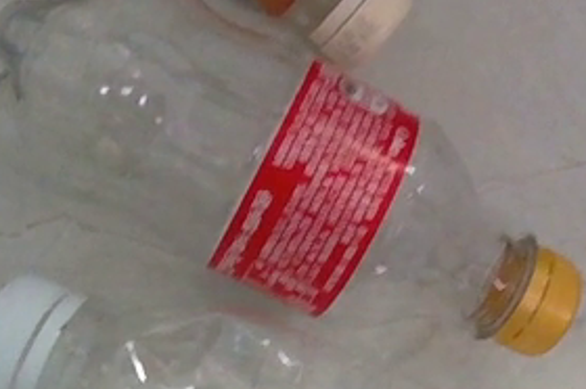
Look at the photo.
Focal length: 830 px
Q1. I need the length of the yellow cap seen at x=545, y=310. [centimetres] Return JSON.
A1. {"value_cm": 2.8}

